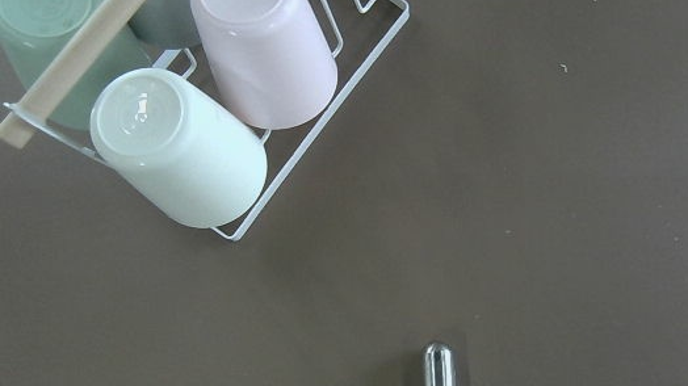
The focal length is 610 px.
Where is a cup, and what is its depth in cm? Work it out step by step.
Position in the image: (181, 150)
Edge pixels: (106, 90), (250, 205)
Apparent size = √((250 - 106)² + (205 - 90)²) = 184 px
Actual size ≈ 10.1 cm
Distance = focal length · actual size / apparent size = 610 · 10.1 / 184 = 33.5 cm
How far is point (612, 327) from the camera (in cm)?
45.3
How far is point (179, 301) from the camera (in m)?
0.458
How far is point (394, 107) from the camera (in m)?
0.478
